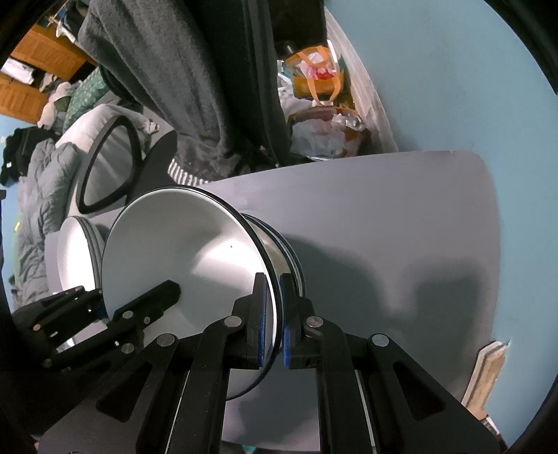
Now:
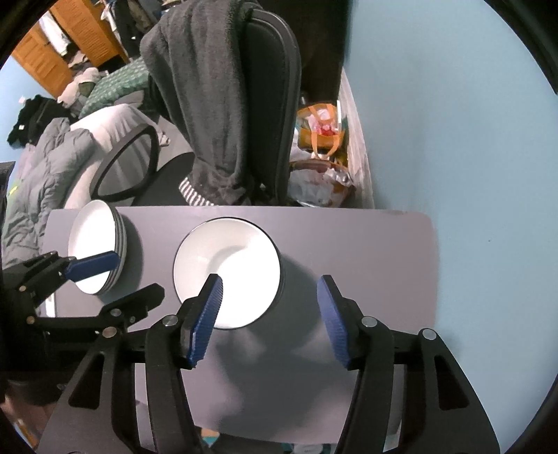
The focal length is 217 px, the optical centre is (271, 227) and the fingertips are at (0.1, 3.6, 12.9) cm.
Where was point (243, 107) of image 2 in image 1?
[202, 53]
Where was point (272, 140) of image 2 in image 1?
[249, 89]
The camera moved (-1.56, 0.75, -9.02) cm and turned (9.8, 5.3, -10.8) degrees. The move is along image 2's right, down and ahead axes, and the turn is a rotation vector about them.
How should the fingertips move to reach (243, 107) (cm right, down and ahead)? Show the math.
Match in image 1: (202, 53)
Lens distortion: too large to triangulate
Depth ~ 28.5 cm
Right of the camera ~ -4.1 cm
Down from the camera ~ -17.7 cm
Offset = (right, down, depth) - fingertips = (-4.1, -17.7, 28.5) - (0.1, 3.6, 12.9) = (-4.2, -21.3, 15.6) cm
Between the fingers? no
